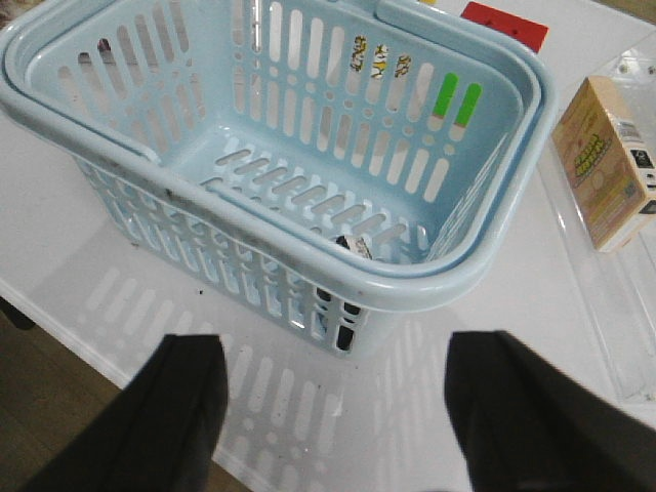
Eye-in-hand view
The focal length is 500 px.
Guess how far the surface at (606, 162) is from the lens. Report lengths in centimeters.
47.0 centimeters
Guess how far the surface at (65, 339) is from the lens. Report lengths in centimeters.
39.6 centimeters
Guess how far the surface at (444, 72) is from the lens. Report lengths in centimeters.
37.5 centimeters
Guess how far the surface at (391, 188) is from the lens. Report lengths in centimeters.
48.3 centimeters
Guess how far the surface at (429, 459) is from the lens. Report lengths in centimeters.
37.1 centimeters
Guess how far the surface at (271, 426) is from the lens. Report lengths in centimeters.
37.3 centimeters
